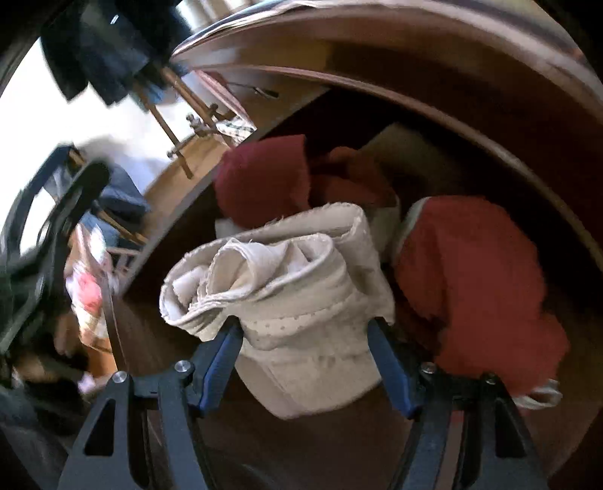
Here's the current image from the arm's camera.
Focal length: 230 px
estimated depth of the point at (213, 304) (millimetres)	96
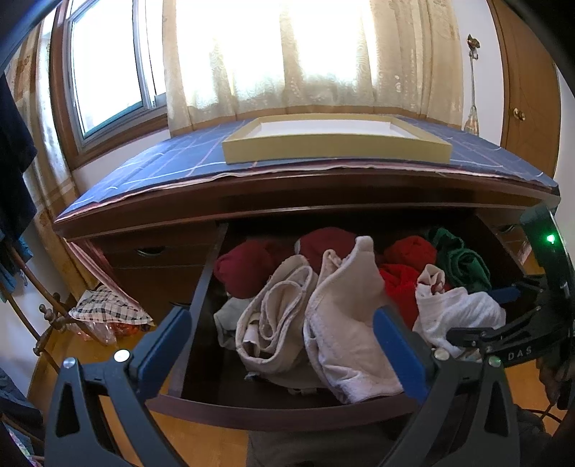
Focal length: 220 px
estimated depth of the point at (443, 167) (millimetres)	212
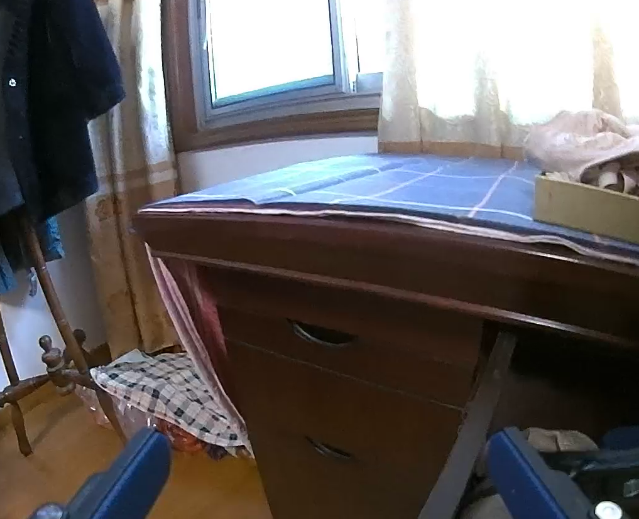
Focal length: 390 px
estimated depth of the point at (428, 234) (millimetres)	224
